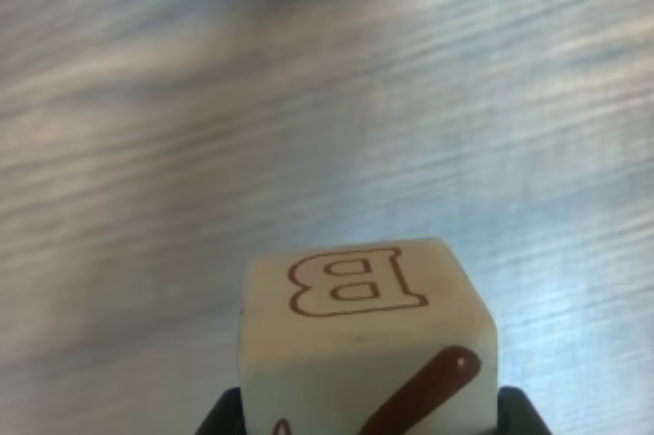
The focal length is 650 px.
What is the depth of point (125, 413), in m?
0.202
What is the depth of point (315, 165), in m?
0.178
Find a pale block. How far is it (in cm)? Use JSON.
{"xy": [368, 327], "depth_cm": 7.6}
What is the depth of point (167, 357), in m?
0.196
